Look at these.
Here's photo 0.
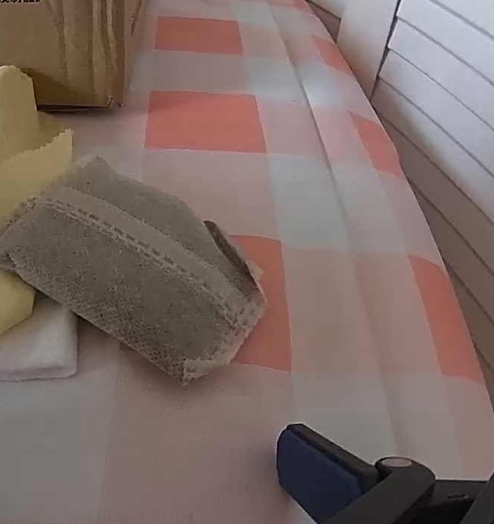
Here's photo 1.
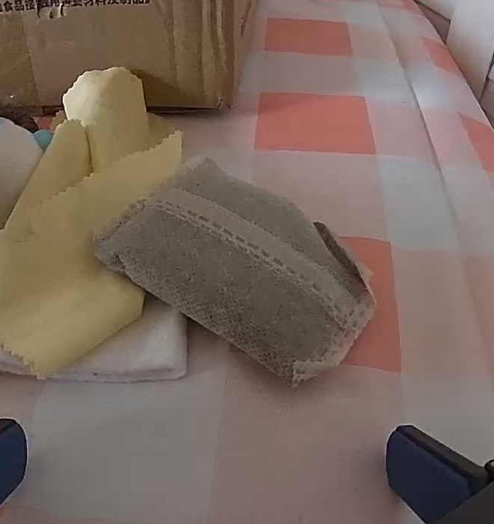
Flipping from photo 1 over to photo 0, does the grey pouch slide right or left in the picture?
left
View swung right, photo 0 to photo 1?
no
